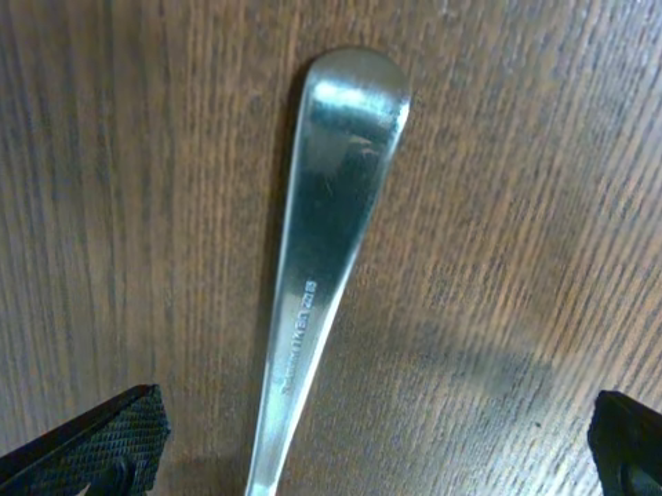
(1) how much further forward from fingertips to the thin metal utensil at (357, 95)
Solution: around 13 mm
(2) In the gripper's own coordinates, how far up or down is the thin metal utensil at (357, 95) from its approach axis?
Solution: 62 mm up
